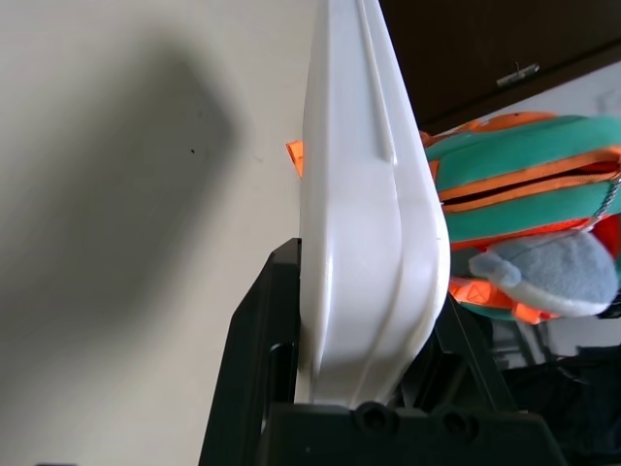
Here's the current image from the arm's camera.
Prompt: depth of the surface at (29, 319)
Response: 15.3 centimetres.

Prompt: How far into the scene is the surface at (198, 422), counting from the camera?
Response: 20.3 centimetres.

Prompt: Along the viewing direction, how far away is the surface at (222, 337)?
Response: 22.8 centimetres.

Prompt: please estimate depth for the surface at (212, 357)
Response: 21.8 centimetres.

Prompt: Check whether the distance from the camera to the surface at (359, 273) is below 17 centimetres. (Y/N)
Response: Y.

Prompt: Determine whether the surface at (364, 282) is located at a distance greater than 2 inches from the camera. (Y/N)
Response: Y.

